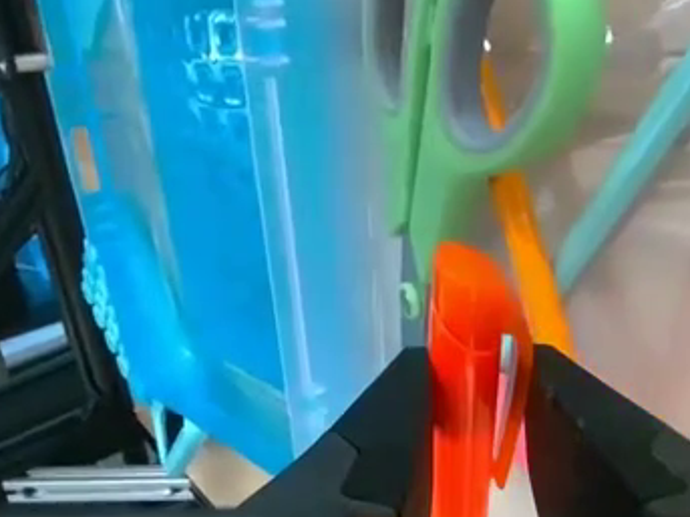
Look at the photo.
**Question:** Could you estimate how far pixel (x=159, y=145) is from the camera, in centimetres? A rough figure will do. Number only.
**Answer:** 30

**Question:** Say the depth of pixel (x=610, y=125). (Unit: centimetres) A rough figure will do. Number only.
**Answer:** 12

**Question:** Estimate the camera's range to pixel (x=113, y=55). (Unit: centimetres) A rough figure will do. Number only.
**Answer:** 27

**Question:** please estimate depth for pixel (x=379, y=276)
(Unit: centimetres) A rough figure will do. Number only.
**Answer:** 20

**Question:** Along the viewing direction, how far away is pixel (x=316, y=332), in centimetres? A rough figure will do. Number only.
**Answer:** 20

